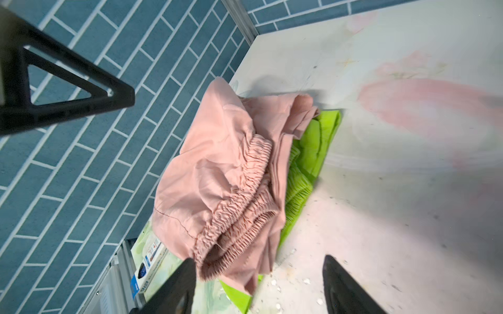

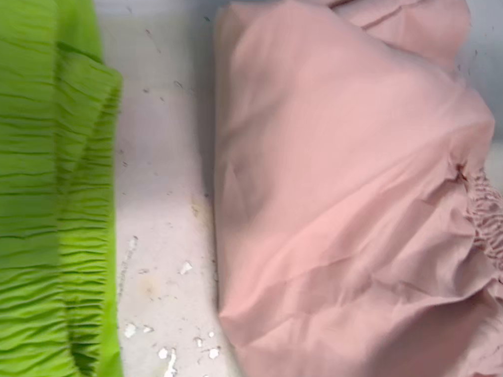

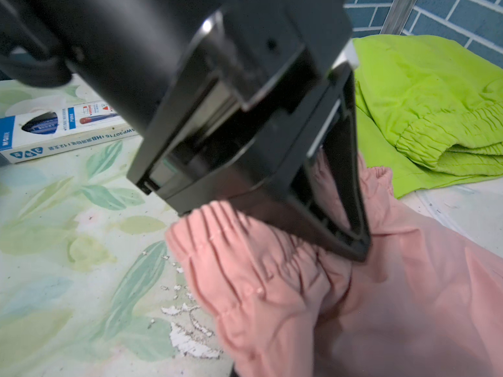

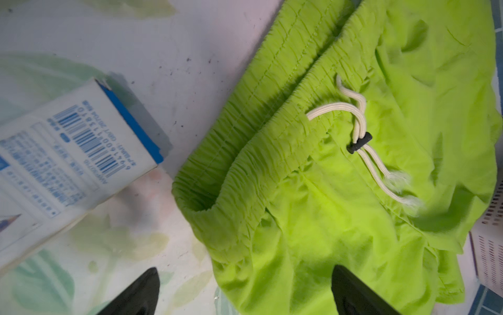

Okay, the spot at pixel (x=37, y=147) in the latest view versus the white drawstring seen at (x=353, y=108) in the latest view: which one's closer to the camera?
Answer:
I'd say the spot at pixel (x=37, y=147) in the latest view.
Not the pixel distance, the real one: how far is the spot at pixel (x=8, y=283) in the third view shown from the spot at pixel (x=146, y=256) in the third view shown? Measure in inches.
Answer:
Straight line: 3.4in.
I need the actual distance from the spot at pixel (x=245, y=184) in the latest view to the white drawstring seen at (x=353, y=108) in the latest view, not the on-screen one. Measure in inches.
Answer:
They're about 4.5in apart.
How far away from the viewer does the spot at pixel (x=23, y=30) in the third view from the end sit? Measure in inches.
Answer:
That's 5.7in.
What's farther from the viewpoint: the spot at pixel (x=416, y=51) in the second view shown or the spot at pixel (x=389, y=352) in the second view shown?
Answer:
That's the spot at pixel (x=416, y=51) in the second view shown.
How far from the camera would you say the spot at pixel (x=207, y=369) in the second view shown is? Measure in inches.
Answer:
8.4in from the camera.
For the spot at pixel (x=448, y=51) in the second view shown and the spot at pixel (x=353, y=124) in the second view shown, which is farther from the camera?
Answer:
the spot at pixel (x=448, y=51) in the second view shown
